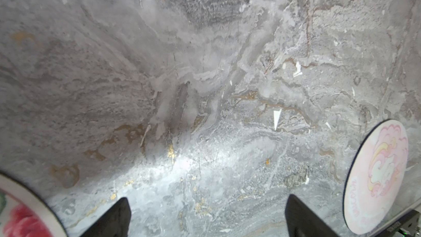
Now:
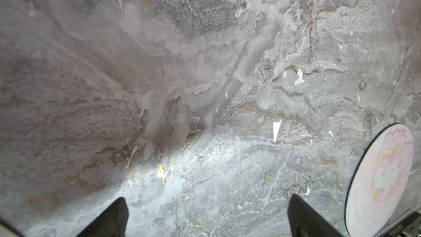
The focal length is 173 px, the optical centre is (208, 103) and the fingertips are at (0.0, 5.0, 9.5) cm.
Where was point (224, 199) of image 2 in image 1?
[228, 182]
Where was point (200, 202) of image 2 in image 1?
[205, 183]
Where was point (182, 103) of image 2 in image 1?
[191, 88]
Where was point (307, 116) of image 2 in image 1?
[305, 106]
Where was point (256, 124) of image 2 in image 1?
[257, 111]
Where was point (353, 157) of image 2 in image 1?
[350, 149]
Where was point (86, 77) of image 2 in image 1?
[108, 59]
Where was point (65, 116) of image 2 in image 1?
[88, 94]
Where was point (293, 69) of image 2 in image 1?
[292, 62]
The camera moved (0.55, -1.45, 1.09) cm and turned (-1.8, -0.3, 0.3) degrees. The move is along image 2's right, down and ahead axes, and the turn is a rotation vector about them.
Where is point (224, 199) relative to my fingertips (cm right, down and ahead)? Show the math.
Same point in image 1: (228, 182)
Lens distortion: small
Corrected for the turn = (228, 182) rotated by (1.8, 0.3, -0.3) degrees = (229, 175)
Parallax in y = 175 - 199 = -24 px
Pixels from centre = 175 - 103 = 72 px
Depth = (focal length * move down - pixels from centre * move ahead) / parallax = (173 * (-1.45) - 72 * 1.09) / (-24) = (-250.85 - 78.48) / (-24) = -329.33 / (-24) = 13.7 cm
Right of the camera ≈ 1.2 cm
Down from the camera ≈ 7.1 cm
From the fingertips = (right, down, depth) - fingertips = (1.2, 7.1, 13.7) - (0.0, 5.0, 9.5) = (1.2, 2.1, 4.2) cm
Would closing now pinch that exact spot? no
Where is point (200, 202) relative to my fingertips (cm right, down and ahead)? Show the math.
Same point in image 1: (205, 183)
Lens distortion: small
Corrected for the turn = (205, 183) rotated by (1.8, 0.3, -0.3) degrees = (206, 177)
Parallax in y = 177 - 202 = -25 px
Pixels from centre = 177 - 103 = 74 px
Depth = (focal length * move down - pixels from centre * move ahead) / parallax = (173 * (-1.45) - 74 * 1.09) / (-25) = (-250.85 - 80.66) / (-25) = -331.51 / (-25) = 13.3 cm
Right of the camera ≈ -0.7 cm
Down from the camera ≈ 7.2 cm
From the fingertips = (right, down, depth) - fingertips = (-0.7, 7.2, 13.3) - (0.0, 5.0, 9.5) = (-0.7, 2.2, 3.8) cm
Would closing now pinch that exact spot? no
